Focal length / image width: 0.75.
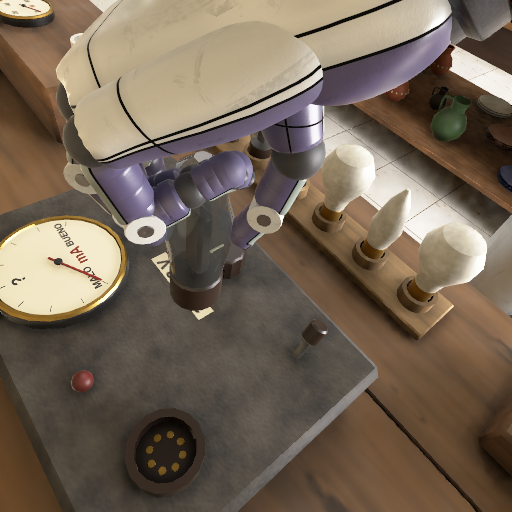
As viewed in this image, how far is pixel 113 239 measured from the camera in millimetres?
318

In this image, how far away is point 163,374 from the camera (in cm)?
26.9

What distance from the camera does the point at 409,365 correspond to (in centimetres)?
40.4

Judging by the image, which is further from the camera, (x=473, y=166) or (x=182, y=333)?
(x=473, y=166)

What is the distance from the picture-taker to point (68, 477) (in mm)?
224

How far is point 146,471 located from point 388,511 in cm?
21.1

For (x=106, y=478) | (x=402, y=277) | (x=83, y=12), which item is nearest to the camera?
(x=106, y=478)

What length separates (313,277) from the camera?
0.456 meters

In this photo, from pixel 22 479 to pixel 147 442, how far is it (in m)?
0.136

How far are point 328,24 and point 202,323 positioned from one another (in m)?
0.245

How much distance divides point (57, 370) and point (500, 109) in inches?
103.60

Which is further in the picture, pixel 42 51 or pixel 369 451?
pixel 42 51

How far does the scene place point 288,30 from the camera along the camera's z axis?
83 mm

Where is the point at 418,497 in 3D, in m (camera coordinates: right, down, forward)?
(0.136, 0.202, 0.328)

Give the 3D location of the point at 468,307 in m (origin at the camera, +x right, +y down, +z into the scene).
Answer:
(0.252, 0.061, 0.463)

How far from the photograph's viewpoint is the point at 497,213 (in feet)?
6.528

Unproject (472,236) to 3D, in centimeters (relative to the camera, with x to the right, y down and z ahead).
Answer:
(19.8, -1.8, 35.8)

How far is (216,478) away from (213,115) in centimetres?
22.1

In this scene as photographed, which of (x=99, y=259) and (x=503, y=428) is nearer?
(x=99, y=259)

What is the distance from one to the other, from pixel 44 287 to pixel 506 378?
448 mm

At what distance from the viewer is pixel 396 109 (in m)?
2.092

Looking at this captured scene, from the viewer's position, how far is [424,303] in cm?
42.3

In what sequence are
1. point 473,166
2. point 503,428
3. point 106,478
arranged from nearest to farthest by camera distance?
point 106,478 < point 503,428 < point 473,166
